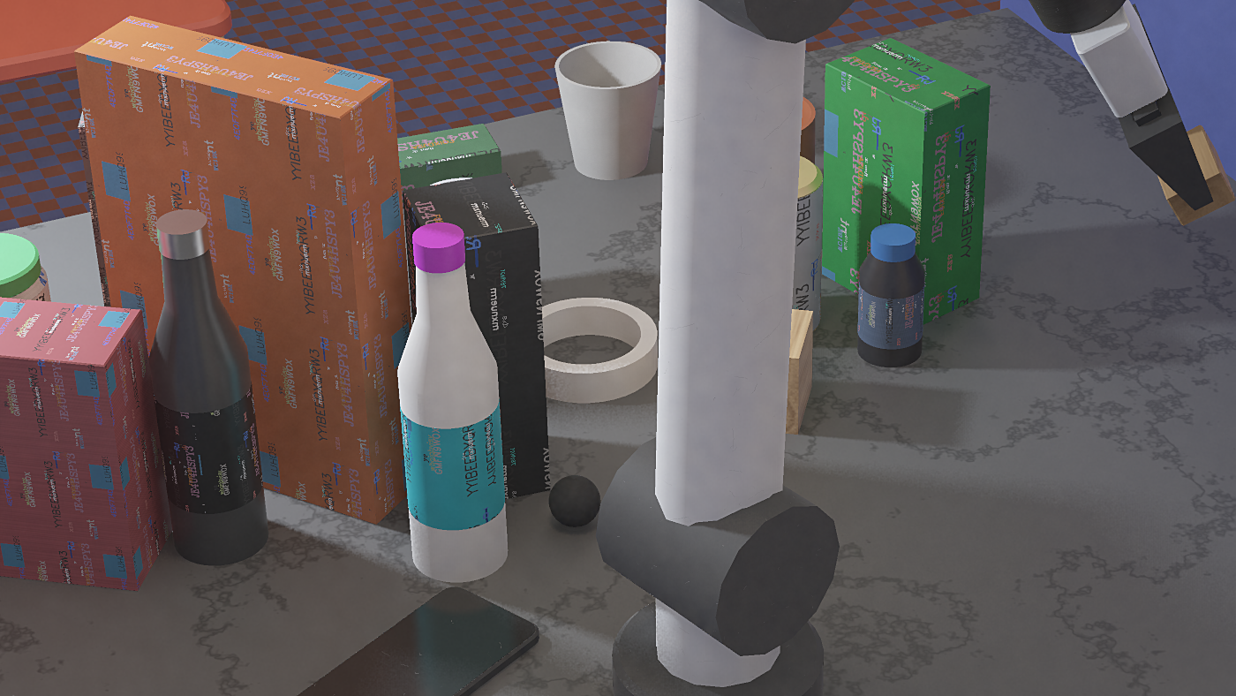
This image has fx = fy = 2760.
Give the depth of the ball near column 574, row 501 relative to the camera. Give it in metres. Tell me briefly.
Looks like 1.73m.
Estimate how far from the lens the bottle near column 450, row 420 is. Give it in metres. Tell me briefly.
It's roughly 1.64m from the lens.
what depth is the box near column 906, row 167 at
Give it in metres. Tell me briefly.
Roughly 1.89m from the viewpoint.
What depth does the camera see pixel column 365, row 350 at in metres? Tell me briefly.
Maybe 1.70m.
